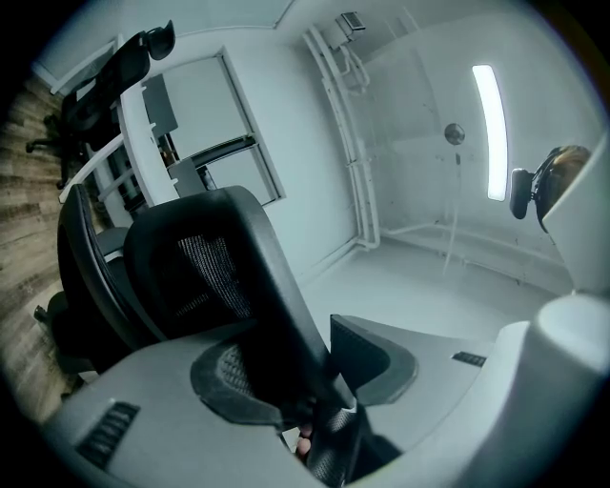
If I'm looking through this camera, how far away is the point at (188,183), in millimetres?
1008 mm
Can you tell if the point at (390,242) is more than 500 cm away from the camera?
no
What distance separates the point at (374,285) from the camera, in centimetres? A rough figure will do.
185 cm
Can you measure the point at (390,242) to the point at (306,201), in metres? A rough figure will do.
1.77 m
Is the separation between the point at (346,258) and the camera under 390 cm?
yes
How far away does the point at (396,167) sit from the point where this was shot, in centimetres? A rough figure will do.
186 cm
